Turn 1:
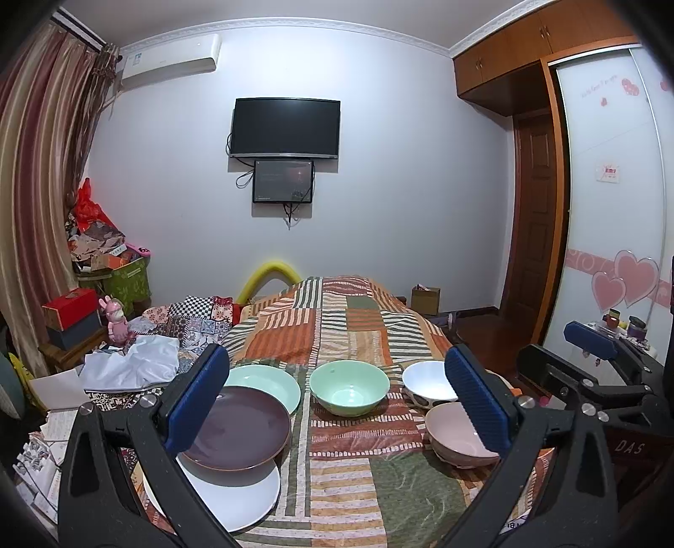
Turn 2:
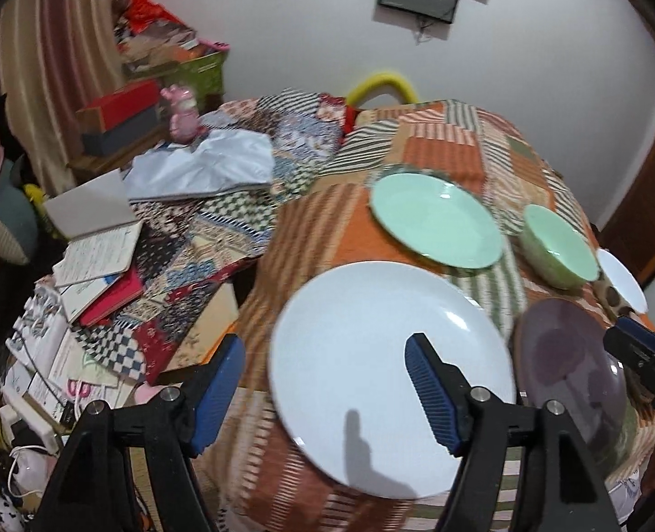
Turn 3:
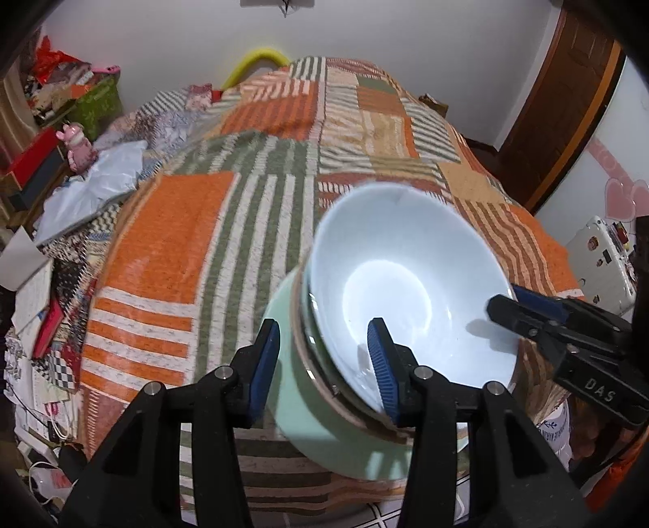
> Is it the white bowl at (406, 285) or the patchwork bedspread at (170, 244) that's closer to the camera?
white bowl
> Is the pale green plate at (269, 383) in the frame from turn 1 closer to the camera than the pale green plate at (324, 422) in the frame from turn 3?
No.
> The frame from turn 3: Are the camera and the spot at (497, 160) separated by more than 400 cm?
No.
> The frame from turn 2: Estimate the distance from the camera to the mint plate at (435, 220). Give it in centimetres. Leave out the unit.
33.7
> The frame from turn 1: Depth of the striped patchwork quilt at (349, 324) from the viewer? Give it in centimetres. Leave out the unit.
78.4
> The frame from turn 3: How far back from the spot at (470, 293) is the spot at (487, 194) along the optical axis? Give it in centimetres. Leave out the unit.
19.4
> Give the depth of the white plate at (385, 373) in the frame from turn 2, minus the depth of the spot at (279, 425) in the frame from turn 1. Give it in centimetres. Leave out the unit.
-15.1
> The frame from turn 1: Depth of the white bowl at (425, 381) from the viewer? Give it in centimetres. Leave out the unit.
48.9
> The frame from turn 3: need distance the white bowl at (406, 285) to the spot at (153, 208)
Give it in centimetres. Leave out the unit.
28.6
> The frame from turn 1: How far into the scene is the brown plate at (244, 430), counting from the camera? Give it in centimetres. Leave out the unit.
33.8
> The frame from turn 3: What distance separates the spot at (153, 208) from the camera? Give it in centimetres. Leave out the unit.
24.4
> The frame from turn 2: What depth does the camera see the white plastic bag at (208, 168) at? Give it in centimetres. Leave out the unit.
58.6
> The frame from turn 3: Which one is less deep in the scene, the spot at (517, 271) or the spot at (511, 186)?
spot at (517, 271)
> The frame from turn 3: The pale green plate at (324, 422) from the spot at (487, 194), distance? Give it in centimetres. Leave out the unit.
40.8
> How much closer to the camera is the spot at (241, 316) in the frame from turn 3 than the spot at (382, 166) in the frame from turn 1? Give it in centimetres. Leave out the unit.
157.3
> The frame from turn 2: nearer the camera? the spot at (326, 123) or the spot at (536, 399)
spot at (536, 399)
